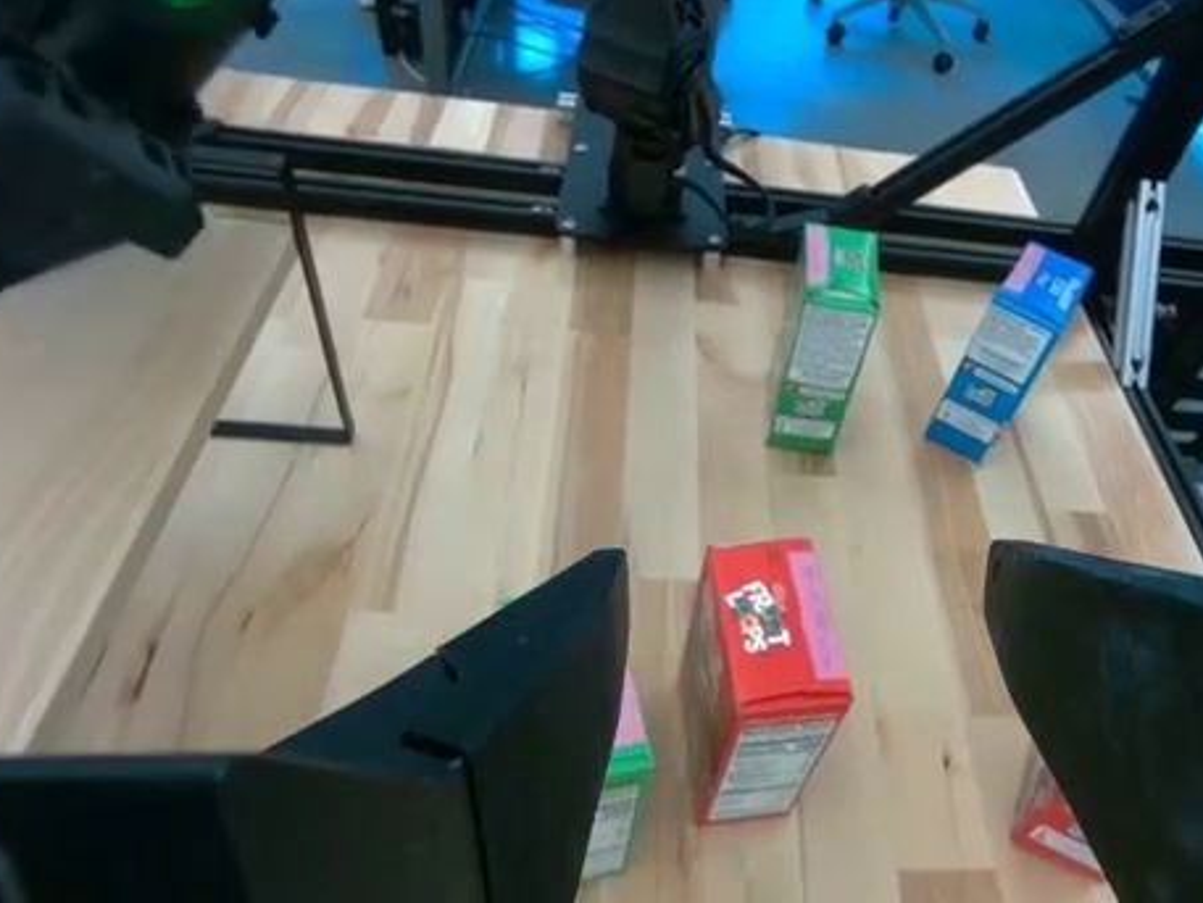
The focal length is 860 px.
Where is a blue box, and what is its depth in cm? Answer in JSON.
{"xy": [1030, 311], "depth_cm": 48.5}
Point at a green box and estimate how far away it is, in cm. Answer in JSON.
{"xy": [833, 314], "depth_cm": 46.1}
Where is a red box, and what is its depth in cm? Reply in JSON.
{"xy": [767, 688], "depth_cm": 30.2}
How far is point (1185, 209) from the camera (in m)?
3.028
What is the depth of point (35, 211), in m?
0.251
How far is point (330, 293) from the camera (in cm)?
57.4
